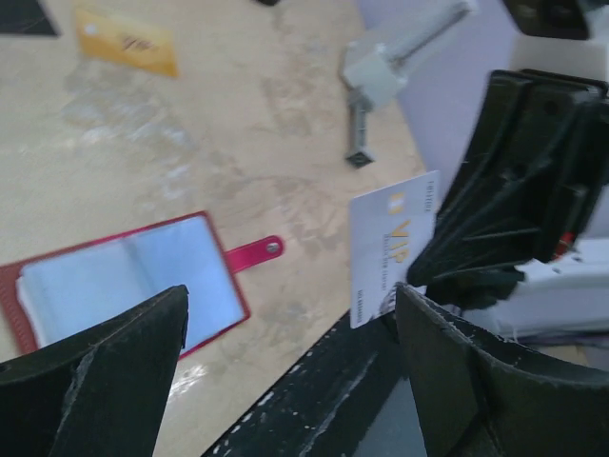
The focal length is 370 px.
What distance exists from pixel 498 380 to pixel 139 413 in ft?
0.305

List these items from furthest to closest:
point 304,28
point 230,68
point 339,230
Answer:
point 304,28
point 339,230
point 230,68

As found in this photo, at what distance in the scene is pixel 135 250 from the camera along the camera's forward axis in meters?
0.269

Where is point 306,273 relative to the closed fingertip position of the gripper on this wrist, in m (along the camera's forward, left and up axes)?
(0.258, -0.004, -0.022)

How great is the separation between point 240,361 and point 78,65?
0.270 meters

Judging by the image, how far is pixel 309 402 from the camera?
1.164ft

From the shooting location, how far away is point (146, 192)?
0.296 m

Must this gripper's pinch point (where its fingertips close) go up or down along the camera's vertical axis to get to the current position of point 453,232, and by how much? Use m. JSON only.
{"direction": "up", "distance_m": 0.024}

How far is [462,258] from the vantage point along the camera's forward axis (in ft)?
0.722

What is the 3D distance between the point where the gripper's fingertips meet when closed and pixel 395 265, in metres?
0.079

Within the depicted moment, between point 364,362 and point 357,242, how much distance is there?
0.287 m

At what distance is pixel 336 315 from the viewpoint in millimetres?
423

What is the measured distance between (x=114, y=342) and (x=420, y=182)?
0.149 metres

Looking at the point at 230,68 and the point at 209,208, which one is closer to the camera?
the point at 209,208

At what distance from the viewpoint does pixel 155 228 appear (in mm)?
288

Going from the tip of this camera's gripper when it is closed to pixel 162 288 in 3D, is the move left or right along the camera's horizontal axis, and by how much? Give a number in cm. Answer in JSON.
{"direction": "left", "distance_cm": 10.2}

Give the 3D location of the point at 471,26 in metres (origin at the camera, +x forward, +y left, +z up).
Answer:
(0.640, -0.281, 0.358)

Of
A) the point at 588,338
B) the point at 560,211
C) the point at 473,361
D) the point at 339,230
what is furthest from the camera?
the point at 588,338

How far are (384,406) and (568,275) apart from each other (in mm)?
259

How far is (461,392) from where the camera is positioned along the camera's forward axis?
0.084 meters

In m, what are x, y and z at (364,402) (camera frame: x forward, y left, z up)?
(0.406, -0.060, -0.188)

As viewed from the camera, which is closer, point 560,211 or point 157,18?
point 560,211

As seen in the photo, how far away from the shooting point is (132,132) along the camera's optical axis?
30.2cm

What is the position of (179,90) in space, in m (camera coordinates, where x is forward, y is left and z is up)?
(0.349, 0.124, 0.133)

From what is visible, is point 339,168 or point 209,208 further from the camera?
point 339,168

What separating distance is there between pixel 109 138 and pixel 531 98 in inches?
11.25

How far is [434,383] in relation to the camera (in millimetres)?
102
